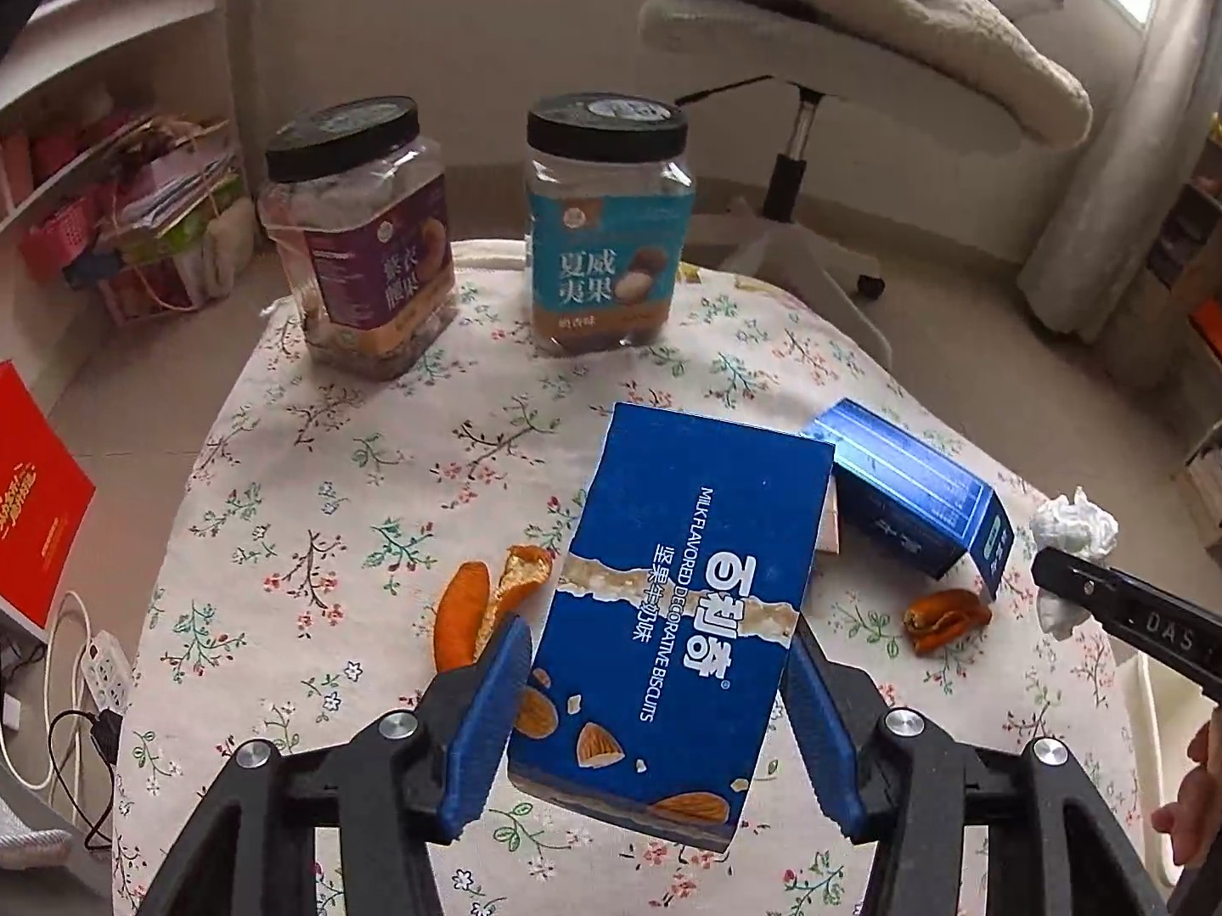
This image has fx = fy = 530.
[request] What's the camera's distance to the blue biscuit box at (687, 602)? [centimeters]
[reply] 11.0
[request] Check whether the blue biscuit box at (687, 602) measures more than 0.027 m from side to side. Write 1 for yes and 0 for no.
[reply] 1
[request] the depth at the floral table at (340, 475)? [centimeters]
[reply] 26.0
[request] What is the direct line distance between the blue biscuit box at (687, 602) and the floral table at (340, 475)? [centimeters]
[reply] 24.0
